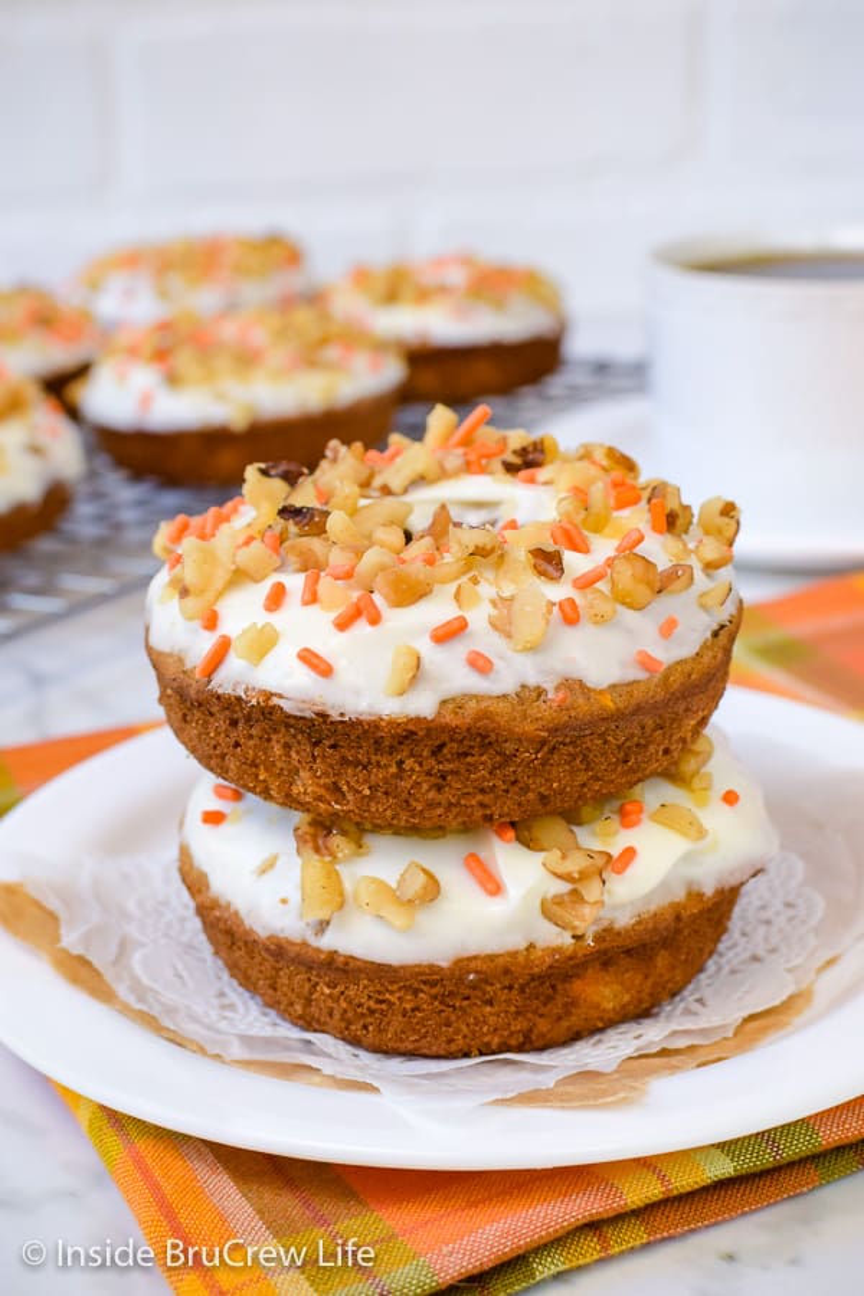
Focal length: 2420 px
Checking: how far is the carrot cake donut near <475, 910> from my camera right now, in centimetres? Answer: 31.7cm
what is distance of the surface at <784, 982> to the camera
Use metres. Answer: 0.330m
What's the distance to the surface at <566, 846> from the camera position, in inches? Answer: 12.7in
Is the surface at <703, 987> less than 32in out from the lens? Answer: yes
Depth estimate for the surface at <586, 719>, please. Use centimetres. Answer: 31.3cm
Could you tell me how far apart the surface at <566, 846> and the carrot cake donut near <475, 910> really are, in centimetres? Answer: 1.6cm
